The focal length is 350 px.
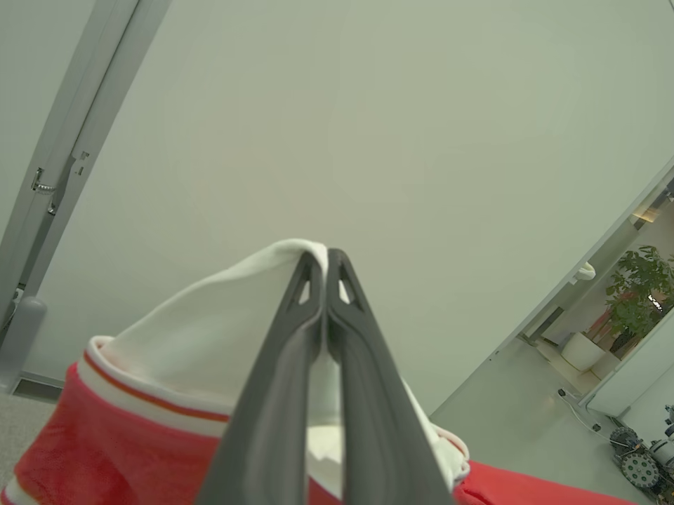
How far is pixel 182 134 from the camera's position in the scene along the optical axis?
428 mm

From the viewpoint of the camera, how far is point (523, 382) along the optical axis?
284.1 centimetres

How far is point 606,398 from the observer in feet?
9.192

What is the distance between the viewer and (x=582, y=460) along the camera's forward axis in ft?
7.320

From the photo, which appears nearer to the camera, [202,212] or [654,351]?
[202,212]

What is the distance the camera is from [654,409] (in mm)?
2865

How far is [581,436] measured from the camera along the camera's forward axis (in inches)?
99.98

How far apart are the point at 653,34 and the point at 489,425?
196.1 centimetres

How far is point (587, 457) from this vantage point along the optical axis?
2.295 meters

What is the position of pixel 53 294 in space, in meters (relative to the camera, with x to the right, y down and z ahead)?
(-0.424, 0.064, 0.475)

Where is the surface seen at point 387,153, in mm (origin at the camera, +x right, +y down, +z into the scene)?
(78, -153, 530)

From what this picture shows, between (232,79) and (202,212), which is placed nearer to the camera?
(232,79)

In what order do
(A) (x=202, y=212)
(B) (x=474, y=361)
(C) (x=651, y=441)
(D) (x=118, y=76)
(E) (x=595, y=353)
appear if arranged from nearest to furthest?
(D) (x=118, y=76)
(A) (x=202, y=212)
(B) (x=474, y=361)
(C) (x=651, y=441)
(E) (x=595, y=353)

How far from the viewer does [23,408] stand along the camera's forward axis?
0.280 meters

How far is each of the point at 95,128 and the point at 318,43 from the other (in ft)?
0.981

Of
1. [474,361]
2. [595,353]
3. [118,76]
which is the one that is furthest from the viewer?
[595,353]

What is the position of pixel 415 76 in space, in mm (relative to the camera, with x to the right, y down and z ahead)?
(112, -251, 487)

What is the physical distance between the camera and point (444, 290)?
28.12 inches

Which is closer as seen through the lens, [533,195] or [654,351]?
[533,195]

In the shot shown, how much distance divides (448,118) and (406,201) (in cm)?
14.2

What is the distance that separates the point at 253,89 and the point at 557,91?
492 mm

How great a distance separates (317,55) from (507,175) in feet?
1.288

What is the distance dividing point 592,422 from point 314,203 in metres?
3.318
